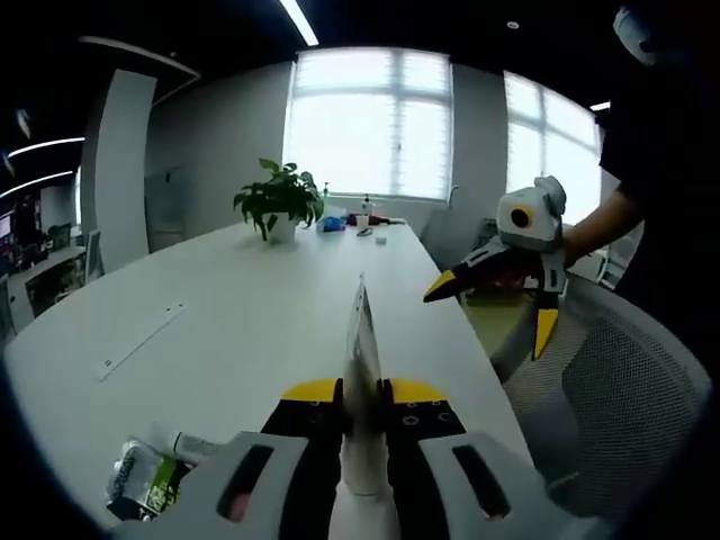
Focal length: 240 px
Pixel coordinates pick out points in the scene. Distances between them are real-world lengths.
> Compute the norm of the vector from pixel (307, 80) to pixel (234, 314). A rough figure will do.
Around 2763 mm.
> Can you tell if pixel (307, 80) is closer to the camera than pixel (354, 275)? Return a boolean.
False
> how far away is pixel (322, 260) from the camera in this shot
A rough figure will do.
Around 752 mm.
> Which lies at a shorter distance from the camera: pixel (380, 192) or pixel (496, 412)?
Pixel (496, 412).
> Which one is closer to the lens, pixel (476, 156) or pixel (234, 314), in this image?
Pixel (234, 314).
